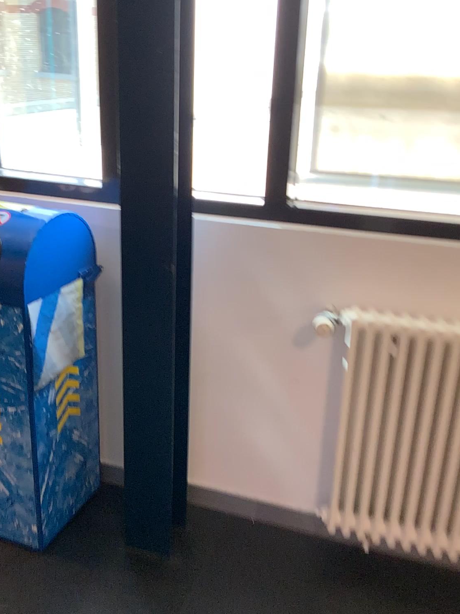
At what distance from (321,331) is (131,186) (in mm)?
722

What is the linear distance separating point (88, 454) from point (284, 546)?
0.74 m

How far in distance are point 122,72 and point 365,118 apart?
2.47 feet

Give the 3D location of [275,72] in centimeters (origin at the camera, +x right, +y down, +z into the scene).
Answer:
(13, -66, 182)

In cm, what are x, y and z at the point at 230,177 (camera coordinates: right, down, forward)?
(0, -39, 197)

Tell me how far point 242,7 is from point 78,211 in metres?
0.79

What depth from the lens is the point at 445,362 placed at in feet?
6.03

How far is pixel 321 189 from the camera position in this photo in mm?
2013

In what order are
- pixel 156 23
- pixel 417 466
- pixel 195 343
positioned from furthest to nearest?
pixel 195 343, pixel 417 466, pixel 156 23

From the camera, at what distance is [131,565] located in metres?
2.10

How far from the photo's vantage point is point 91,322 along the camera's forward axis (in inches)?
84.2

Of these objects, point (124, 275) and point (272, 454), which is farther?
point (272, 454)

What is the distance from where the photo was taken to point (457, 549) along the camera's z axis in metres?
1.97

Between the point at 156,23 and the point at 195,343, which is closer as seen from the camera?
the point at 156,23

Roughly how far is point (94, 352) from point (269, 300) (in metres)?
0.61

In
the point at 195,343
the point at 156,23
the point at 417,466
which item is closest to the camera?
the point at 156,23

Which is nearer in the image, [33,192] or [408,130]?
[408,130]

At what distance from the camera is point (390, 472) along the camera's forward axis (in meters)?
2.04

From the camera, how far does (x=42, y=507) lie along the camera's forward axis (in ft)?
6.63

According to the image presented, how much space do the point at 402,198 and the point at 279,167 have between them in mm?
384

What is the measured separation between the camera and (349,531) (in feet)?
7.09

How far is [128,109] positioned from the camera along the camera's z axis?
1651mm

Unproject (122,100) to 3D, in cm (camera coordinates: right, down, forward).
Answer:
(-28, -53, 166)
